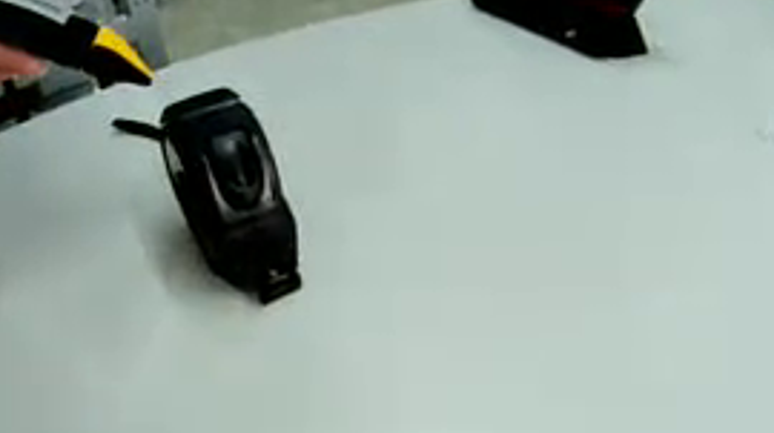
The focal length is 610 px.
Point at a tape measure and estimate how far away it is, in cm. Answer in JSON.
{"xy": [233, 182], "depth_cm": 28.5}
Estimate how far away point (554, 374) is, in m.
0.25
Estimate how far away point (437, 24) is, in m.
0.64
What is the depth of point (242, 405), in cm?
25.0
